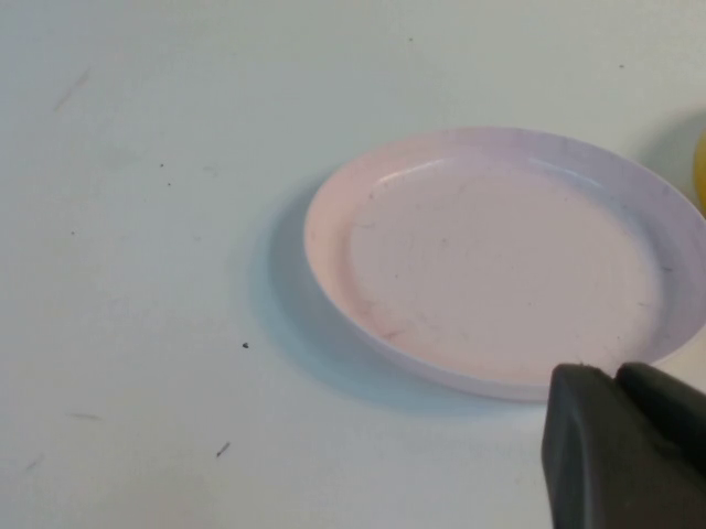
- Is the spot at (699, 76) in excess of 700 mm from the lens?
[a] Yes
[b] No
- b
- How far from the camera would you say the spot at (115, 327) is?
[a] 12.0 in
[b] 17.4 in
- a
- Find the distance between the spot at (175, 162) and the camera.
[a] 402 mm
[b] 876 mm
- a
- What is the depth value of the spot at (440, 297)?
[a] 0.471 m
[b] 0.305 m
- b
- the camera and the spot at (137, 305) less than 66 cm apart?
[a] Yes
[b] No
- a
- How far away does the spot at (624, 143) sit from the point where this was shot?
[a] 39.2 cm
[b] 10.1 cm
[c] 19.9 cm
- a
